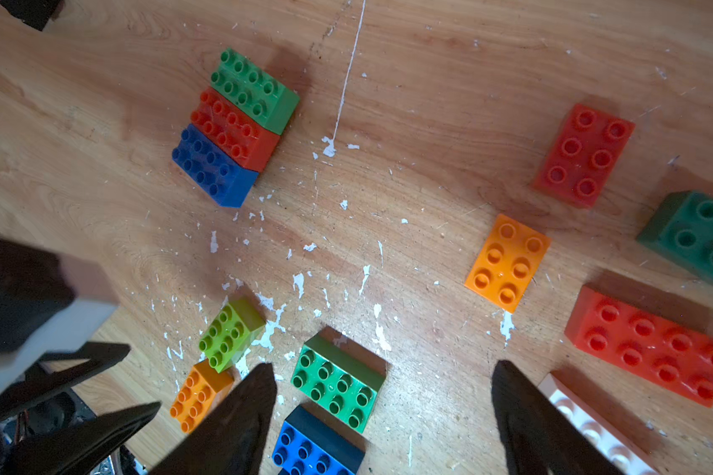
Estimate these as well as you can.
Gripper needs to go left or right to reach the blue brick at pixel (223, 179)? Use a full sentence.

The lateral correction needed for the blue brick at pixel (223, 179) is to the left.

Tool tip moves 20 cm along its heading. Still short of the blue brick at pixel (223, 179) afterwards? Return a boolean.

false

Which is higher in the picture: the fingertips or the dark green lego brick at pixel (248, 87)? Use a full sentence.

The dark green lego brick at pixel (248, 87) is higher in the picture.

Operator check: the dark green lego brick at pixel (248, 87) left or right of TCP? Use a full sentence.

To line up with the dark green lego brick at pixel (248, 87), the gripper must shift left.

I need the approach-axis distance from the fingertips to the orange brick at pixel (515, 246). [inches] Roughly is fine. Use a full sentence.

Along the gripper's pointing direction, the orange brick at pixel (515, 246) lies ahead of the fingertips by 3 in.

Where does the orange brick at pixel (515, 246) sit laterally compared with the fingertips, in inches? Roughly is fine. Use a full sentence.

The TCP must translate sideways to align with the orange brick at pixel (515, 246), by 3 in to the right.

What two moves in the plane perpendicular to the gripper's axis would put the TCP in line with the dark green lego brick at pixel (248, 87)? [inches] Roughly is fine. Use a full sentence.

Aligning the claw with the dark green lego brick at pixel (248, 87) in the gripper's frame takes 4 in to the left and 3 in up.

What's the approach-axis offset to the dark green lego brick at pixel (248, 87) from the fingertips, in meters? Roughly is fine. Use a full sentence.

For the fingertips to be even with the dark green lego brick at pixel (248, 87), the arm must advance 0.16 m.

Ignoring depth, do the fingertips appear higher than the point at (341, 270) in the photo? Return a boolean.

False.

